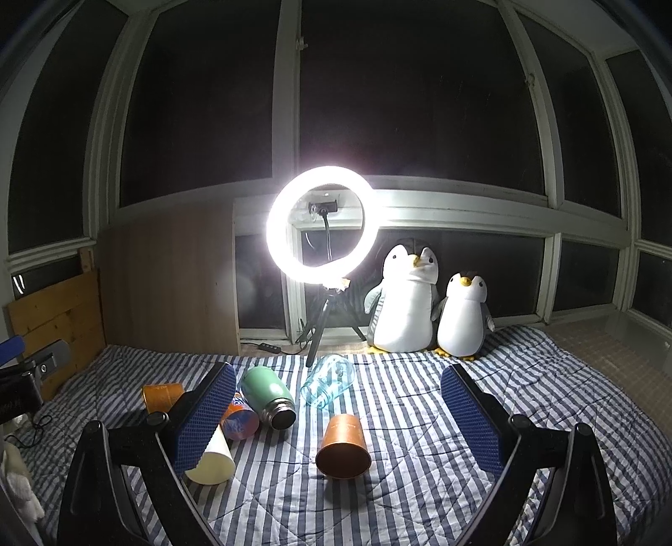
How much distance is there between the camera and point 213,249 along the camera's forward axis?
0.615m

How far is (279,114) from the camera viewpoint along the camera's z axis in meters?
0.575

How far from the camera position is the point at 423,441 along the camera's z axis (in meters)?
0.351

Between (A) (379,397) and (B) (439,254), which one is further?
(B) (439,254)

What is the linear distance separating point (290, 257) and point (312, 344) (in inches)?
8.85

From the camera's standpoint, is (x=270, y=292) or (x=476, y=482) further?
(x=270, y=292)

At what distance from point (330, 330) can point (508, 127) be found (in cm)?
92.8

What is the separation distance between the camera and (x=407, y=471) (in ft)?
0.972

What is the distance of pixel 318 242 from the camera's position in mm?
709

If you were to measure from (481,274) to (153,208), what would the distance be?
1059mm

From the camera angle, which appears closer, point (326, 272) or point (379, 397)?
point (379, 397)

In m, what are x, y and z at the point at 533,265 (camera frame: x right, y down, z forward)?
(0.711, -0.093, 0.740)

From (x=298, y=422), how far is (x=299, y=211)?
0.483 meters

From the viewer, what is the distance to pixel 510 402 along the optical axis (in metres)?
0.386

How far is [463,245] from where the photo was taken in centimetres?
71.8

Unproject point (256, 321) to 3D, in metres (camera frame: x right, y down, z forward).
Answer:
(-0.252, 0.095, 0.784)

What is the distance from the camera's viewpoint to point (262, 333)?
768mm

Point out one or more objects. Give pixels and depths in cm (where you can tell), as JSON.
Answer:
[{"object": "copper cup", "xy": [343, 447], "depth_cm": 30.9}, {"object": "ring light", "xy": [323, 227]}, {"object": "clear jar", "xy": [329, 386]}]
